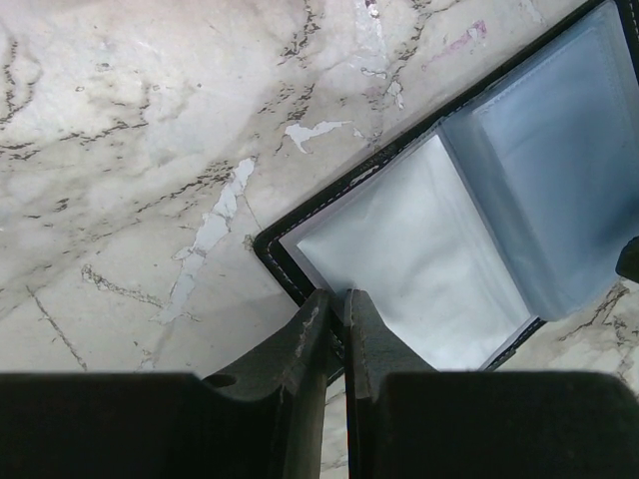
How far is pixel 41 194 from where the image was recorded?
130mm

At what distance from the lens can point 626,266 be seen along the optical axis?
0.139 meters

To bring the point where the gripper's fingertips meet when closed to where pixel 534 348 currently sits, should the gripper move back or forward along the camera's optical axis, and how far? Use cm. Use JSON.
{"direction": "forward", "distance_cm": 3.3}

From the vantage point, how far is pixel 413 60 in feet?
0.457

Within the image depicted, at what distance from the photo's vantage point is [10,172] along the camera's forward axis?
0.128 metres

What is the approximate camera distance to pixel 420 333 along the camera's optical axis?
0.159m

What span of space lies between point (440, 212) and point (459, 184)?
12mm

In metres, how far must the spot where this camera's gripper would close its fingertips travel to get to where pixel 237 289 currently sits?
0.035

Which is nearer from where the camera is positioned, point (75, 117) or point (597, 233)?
point (75, 117)

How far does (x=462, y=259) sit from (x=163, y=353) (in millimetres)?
110

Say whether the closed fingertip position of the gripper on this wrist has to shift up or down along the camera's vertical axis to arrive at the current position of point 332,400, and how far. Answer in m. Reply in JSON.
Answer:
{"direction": "down", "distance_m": 0.043}

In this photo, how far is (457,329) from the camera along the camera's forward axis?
16.3 centimetres

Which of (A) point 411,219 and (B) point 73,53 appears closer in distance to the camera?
(B) point 73,53

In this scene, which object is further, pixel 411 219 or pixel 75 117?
pixel 411 219

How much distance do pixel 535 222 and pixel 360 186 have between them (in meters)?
0.065

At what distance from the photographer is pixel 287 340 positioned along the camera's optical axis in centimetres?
9.7

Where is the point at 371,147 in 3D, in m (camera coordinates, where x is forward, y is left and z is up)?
(0.144, -0.018, 0.031)

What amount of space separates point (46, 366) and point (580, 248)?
0.189 metres

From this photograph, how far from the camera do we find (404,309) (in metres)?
0.155

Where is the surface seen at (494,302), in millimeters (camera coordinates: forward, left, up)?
(164, -69, -25)

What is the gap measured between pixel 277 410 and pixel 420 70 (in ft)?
0.402

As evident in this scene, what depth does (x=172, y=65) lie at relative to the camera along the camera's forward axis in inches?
5.03

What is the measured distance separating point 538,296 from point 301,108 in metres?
0.114

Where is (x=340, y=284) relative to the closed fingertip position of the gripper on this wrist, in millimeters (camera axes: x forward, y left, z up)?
(1, 0, 5)

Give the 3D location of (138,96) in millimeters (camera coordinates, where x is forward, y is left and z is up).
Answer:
(128, 51, 41)
